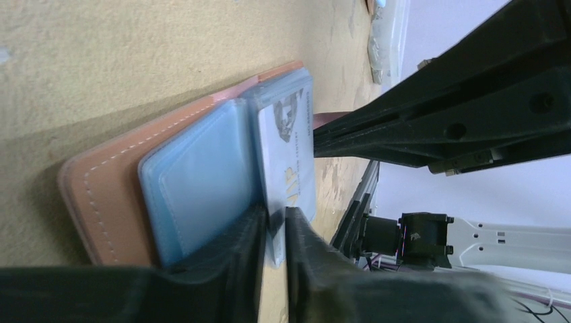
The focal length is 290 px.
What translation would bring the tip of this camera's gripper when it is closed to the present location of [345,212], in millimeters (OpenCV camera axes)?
(92, 48, 289)

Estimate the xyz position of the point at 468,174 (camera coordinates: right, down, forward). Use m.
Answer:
(0.428, 0.025, 0.687)

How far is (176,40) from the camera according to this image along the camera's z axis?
3.71 inches

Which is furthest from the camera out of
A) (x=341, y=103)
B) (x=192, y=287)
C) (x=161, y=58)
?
(x=341, y=103)

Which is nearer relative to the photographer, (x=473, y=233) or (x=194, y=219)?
(x=194, y=219)

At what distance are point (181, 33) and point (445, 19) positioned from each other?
68.3cm

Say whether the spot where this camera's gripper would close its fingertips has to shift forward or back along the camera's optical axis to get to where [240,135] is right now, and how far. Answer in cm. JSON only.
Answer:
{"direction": "back", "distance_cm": 3.0}

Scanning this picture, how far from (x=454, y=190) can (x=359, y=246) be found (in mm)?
391

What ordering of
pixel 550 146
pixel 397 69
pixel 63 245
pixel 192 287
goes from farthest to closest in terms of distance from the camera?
pixel 397 69 → pixel 550 146 → pixel 63 245 → pixel 192 287

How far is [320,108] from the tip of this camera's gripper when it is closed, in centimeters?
12.8

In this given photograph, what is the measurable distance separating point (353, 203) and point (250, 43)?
397mm

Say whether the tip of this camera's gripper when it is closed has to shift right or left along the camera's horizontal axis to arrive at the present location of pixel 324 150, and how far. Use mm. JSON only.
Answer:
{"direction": "right", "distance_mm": 29}

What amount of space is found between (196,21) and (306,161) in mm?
91

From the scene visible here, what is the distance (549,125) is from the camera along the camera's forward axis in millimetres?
108

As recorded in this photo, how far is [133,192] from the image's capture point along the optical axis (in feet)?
0.266

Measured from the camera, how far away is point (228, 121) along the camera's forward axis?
11.1cm

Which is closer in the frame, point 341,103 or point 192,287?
point 192,287

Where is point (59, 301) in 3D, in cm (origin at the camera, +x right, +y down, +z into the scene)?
(-2.5, 1.5, 3.1)

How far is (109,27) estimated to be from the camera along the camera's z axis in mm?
73

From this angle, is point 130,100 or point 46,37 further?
point 130,100

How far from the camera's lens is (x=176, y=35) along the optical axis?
0.094 metres

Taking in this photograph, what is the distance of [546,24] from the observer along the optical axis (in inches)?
4.15

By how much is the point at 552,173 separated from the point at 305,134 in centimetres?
72.3

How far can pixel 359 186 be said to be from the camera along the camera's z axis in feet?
1.834

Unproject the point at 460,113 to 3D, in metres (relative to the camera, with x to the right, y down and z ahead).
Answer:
(0.078, -0.023, 0.131)

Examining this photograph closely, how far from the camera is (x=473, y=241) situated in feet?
1.349

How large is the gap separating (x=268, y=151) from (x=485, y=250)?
41.4cm
